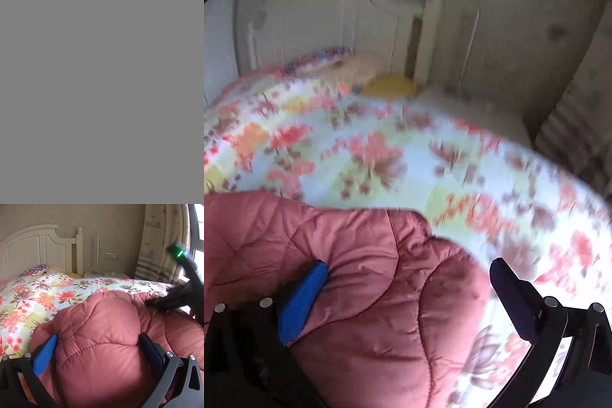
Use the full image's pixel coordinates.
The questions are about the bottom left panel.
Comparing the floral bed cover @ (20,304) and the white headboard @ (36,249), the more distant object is the white headboard.
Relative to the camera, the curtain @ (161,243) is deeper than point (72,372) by 55.4 cm.
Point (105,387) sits 6.8 cm from the camera.
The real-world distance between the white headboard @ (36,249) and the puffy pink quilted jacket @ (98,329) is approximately 120.1 cm.
